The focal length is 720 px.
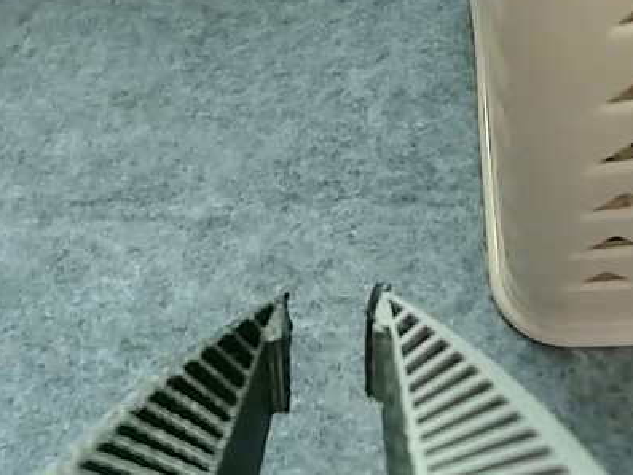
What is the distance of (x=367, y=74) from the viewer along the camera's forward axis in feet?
0.785

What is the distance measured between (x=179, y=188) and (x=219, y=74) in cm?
4.9

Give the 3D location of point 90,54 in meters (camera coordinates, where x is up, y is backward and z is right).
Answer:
(0.070, -0.277, -0.087)

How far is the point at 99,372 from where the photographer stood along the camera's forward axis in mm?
209

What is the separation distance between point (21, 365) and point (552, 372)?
150 mm

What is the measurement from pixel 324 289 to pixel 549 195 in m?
0.089

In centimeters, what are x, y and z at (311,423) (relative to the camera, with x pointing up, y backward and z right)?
(-4.8, -18.7, -0.1)

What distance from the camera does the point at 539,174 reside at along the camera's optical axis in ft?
0.404

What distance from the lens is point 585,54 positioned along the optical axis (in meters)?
0.096

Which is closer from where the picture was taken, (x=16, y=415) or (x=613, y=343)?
(x=613, y=343)

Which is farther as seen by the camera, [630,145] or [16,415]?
[16,415]

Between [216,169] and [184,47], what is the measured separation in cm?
6.1

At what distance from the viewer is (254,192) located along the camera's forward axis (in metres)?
0.226

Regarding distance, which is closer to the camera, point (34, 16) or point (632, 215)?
point (632, 215)

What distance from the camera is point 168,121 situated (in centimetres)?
25.0

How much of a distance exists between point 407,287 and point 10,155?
0.155 m

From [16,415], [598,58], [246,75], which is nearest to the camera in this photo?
[598,58]

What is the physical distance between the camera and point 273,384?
12.5cm

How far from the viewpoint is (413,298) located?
0.196 m

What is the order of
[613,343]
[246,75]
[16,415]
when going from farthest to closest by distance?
1. [246,75]
2. [16,415]
3. [613,343]

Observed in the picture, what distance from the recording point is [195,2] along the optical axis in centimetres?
27.8

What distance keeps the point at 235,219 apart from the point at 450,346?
127mm

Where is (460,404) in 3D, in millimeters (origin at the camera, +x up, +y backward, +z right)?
(-22, -94, 19)
